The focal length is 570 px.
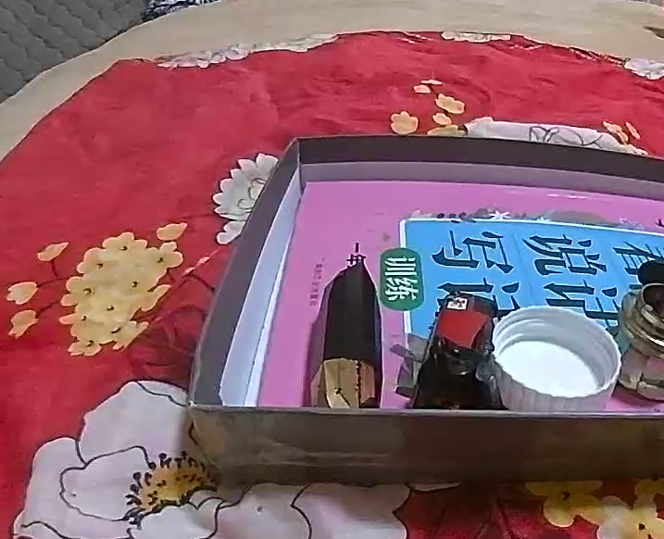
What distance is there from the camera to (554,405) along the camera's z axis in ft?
0.583

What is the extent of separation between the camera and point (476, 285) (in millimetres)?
259

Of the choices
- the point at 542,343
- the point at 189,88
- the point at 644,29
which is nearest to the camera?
the point at 542,343

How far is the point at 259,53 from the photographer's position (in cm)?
64.3

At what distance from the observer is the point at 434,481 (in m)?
0.179

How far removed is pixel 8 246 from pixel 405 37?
0.532m

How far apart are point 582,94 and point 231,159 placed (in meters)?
0.363

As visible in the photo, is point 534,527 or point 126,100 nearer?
point 534,527

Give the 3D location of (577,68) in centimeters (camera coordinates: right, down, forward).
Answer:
(26.0, -24.9, 58.7)

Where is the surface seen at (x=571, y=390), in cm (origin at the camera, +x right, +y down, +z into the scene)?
(8.8, 4.2, 19.3)

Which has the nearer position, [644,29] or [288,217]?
[288,217]

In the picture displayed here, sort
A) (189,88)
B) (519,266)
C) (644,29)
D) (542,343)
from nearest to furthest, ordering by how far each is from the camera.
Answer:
1. (542,343)
2. (519,266)
3. (189,88)
4. (644,29)

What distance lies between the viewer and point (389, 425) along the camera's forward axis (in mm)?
163

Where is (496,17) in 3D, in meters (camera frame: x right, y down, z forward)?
(0.261, -0.474, 0.932)

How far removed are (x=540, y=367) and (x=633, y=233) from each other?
0.489ft

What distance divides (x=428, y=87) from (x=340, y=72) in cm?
11.0

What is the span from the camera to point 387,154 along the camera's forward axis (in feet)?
1.155

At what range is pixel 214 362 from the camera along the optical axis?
0.198m

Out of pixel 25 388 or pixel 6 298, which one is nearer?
pixel 25 388

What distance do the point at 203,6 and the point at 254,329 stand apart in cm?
115.5

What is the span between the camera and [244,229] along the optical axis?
25.9 cm

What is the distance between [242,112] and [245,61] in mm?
181

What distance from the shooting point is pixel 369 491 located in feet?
0.588
